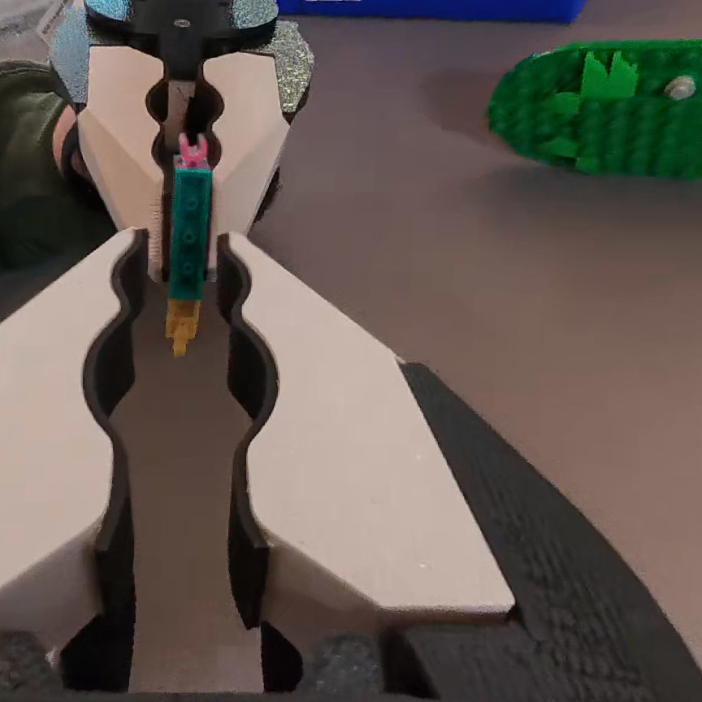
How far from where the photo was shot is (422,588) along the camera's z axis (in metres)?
0.072

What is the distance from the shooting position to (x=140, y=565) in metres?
0.229

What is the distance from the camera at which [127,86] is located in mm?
187

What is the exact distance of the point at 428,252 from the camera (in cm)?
28.8

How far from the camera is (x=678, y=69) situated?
24.0 centimetres

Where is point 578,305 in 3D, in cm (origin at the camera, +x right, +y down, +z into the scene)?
(7.5, -1.9, 26.3)

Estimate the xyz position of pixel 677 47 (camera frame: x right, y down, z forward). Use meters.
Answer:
(0.098, -0.099, 0.234)

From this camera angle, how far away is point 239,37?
22.1cm

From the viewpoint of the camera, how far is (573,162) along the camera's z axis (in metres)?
0.294

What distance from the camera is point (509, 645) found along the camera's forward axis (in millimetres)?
69

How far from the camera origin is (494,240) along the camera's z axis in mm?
285
